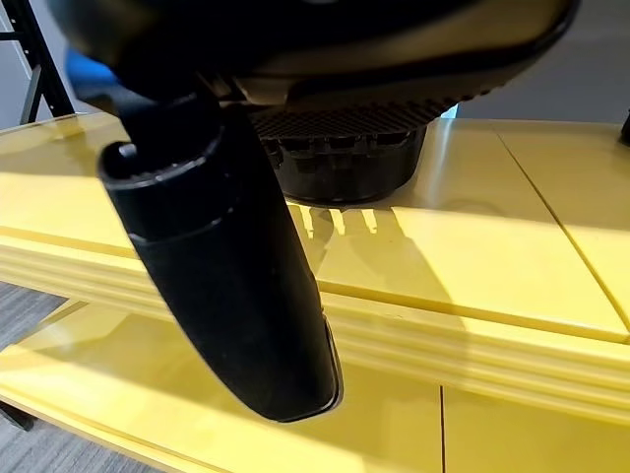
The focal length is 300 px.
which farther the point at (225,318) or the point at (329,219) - The point at (329,219)
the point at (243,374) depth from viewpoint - 70 mm
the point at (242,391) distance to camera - 74 mm
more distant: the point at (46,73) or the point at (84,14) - The point at (46,73)
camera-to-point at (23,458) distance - 640 mm
